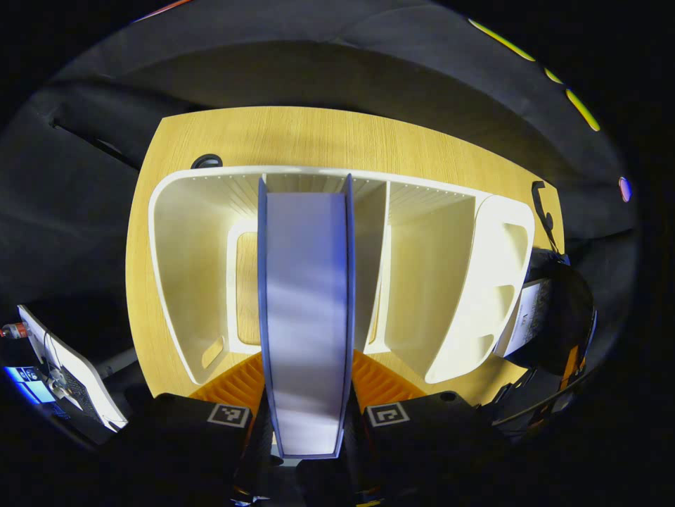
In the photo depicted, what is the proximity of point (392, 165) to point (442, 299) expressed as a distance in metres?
0.254

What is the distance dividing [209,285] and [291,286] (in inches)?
7.38

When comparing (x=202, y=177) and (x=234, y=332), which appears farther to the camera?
(x=234, y=332)

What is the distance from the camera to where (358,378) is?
101mm

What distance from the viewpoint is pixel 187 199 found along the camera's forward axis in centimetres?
15.6

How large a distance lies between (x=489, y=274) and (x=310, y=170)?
0.174 m

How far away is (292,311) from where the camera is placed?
98 mm

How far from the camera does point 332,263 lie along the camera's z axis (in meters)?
0.103

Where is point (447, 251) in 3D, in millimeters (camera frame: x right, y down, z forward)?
(106, -2, 195)

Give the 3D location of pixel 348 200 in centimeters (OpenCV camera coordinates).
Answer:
(0.6, -2.9, 10.5)

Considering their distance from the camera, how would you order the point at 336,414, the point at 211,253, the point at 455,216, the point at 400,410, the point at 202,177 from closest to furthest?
the point at 400,410 → the point at 336,414 → the point at 202,177 → the point at 455,216 → the point at 211,253

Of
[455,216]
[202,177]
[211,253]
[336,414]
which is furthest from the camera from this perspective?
[211,253]

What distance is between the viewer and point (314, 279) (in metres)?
0.101

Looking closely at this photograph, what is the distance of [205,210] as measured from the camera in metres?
0.199

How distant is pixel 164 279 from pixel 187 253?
0.050 metres

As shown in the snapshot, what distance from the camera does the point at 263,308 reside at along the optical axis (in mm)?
94

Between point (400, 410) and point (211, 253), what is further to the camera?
point (211, 253)

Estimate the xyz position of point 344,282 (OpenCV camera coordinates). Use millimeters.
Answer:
(4, 15, 103)

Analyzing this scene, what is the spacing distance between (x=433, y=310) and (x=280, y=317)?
0.562 feet

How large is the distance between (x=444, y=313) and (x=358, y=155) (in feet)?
0.940

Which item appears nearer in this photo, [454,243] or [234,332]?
[454,243]

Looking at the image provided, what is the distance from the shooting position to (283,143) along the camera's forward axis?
310 mm

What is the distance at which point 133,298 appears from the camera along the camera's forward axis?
0.248m
